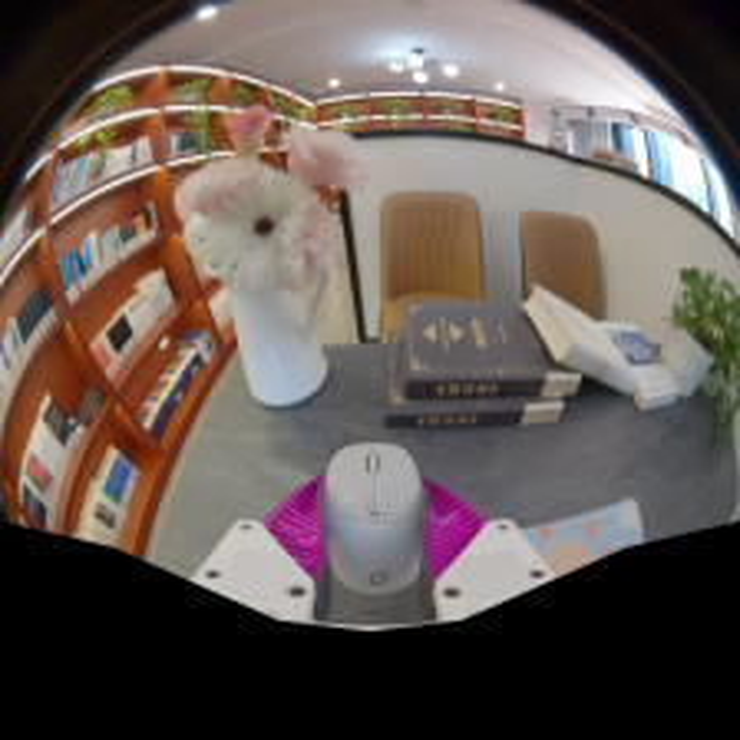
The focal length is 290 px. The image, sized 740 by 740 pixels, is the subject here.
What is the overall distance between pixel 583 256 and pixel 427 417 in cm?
99.1

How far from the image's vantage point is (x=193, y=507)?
0.283 metres

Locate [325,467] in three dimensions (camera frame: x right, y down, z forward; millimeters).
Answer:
(-53, 115, 323)

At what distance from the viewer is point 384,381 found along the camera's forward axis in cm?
42.0

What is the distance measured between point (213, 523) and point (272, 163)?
2959mm

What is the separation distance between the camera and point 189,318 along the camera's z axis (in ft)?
5.232

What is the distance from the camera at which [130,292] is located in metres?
1.125

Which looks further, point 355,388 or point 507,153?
point 507,153

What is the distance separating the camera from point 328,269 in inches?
10.86

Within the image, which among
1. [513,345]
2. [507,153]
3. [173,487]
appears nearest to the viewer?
[513,345]

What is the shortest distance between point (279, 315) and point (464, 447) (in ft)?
0.903

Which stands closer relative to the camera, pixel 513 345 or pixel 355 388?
pixel 513 345

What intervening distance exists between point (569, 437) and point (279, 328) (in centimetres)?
40.4

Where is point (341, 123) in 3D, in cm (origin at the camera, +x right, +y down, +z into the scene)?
(-42.0, -357.3, 302.1)

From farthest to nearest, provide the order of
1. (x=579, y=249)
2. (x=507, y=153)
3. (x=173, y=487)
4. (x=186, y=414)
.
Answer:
(x=186, y=414)
(x=173, y=487)
(x=507, y=153)
(x=579, y=249)

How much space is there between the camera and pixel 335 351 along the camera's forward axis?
1.591 ft

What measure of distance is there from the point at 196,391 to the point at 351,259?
3.753ft

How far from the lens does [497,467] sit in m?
0.297

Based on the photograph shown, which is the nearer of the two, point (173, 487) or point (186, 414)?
point (173, 487)

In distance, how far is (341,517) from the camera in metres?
0.115

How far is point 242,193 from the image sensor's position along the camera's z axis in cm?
19.0

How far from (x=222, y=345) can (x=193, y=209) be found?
1.731 metres

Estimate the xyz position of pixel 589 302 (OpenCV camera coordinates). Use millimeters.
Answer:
(865, -264, 871)
